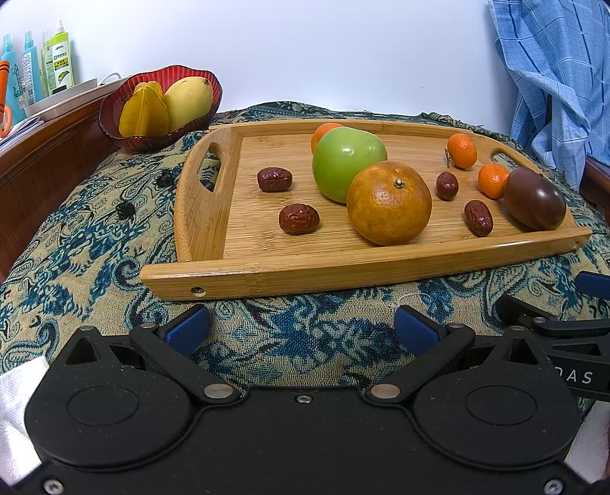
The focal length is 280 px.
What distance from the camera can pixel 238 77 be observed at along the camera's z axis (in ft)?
1.867

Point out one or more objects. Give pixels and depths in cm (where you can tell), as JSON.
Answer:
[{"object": "patterned cloth", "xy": [76, 236], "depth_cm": 21.4}, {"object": "blue checked fabric", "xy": [561, 76]}, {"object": "dark purple tomato", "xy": [534, 198], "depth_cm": 17.5}, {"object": "bamboo tray", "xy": [267, 272], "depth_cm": 14.6}, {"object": "mango", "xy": [189, 101], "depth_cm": 36.3}, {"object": "green apple", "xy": [347, 160], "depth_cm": 19.4}]

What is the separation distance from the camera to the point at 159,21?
45.2cm

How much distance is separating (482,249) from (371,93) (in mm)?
575

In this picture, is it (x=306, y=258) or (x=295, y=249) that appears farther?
(x=295, y=249)

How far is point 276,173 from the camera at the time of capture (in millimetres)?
227

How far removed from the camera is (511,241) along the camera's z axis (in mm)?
161

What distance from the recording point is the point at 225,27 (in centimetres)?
49.0

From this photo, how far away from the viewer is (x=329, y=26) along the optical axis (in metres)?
0.502

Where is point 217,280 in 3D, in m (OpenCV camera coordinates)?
(-0.045, 0.021, 0.145)

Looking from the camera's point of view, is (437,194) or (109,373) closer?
(109,373)

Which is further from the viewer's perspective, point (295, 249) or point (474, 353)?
point (295, 249)

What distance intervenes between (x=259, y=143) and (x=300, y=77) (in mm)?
364

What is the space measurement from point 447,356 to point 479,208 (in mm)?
167

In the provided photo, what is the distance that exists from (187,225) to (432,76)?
69.3cm

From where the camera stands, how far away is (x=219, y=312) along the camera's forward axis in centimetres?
15.5

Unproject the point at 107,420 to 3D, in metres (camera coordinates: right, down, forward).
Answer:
(-0.042, 0.038, 0.040)

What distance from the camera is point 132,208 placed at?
23.3 cm
